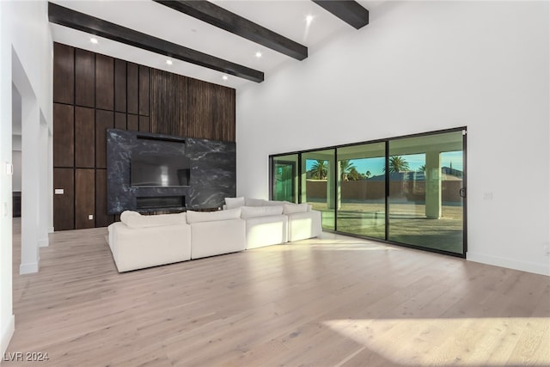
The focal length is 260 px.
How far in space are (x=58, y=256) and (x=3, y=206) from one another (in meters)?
3.09

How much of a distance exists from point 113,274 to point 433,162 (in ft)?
18.1

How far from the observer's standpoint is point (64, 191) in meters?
6.93

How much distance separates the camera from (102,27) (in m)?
5.88

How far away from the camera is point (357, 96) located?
5883 millimetres

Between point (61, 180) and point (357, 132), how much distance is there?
7.71 m

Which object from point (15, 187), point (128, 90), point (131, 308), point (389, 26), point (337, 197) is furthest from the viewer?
point (15, 187)

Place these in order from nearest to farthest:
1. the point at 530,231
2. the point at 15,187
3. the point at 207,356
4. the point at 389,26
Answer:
the point at 207,356
the point at 530,231
the point at 389,26
the point at 15,187

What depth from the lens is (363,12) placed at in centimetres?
550

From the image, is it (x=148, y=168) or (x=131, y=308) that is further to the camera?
(x=148, y=168)

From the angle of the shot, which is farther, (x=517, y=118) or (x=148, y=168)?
(x=148, y=168)

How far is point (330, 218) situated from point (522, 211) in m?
3.73

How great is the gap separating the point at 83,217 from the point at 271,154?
5.70 meters

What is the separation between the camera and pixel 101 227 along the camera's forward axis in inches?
292

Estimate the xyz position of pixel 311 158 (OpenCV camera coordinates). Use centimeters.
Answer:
(103, -70, 727)

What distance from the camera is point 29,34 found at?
132 inches

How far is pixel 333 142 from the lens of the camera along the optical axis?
646 cm

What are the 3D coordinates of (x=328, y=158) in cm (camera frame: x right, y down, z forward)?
(140, -65, 671)

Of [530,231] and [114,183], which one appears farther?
[114,183]

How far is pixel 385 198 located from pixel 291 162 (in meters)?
3.19

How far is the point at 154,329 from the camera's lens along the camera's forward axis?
2.22 metres

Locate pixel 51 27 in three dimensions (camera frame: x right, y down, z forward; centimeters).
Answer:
(-525, -365, 606)

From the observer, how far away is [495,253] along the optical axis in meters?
3.95
